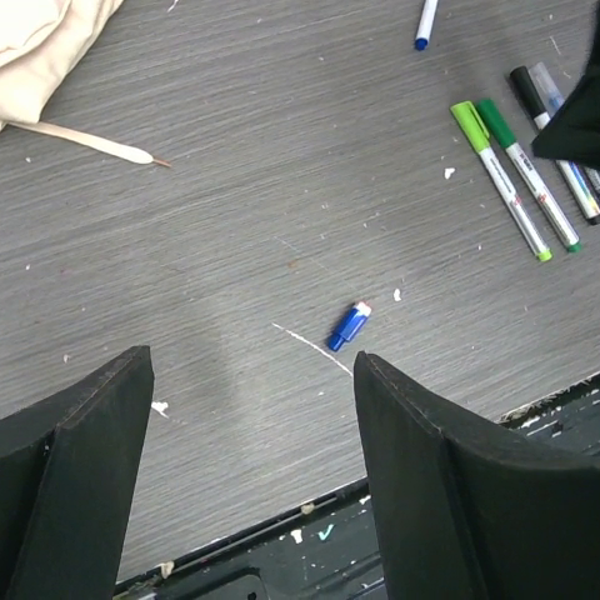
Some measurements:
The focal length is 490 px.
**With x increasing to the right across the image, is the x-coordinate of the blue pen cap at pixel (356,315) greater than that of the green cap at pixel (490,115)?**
No.

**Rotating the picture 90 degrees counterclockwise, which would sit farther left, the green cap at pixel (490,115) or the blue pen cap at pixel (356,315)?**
The green cap.

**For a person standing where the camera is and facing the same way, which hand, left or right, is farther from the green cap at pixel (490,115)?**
Left.

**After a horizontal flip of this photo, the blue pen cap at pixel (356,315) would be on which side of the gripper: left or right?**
Left.

